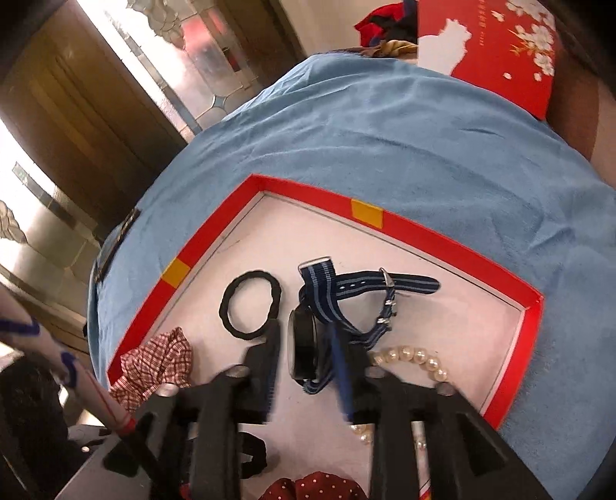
The depth at point (415,391) is 6.8 cm.
The depth at point (313,140) is 26.4 cm.
The depth at point (355,409) is 6.4 cm.
The depth at point (192,194) is 28.9 cm.
